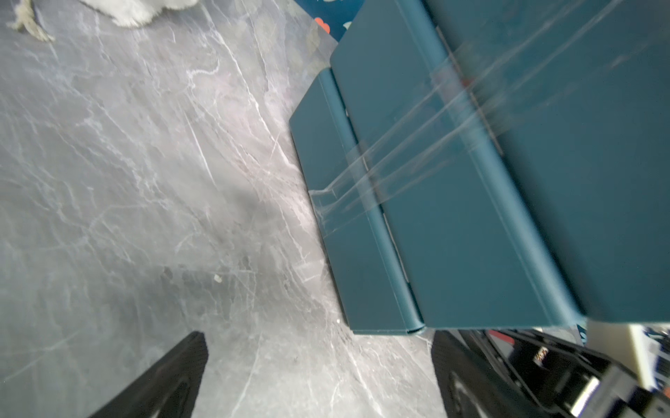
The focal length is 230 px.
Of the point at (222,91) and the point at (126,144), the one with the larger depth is the point at (222,91).
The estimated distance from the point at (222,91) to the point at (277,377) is 0.235 m.
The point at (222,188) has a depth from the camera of 0.190 m.
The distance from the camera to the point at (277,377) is 0.163 m.
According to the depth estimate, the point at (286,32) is 0.321 m from the camera.
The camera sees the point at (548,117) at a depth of 0.094 m.
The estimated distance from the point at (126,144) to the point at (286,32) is 0.261 m.
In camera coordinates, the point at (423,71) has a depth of 0.137 m.
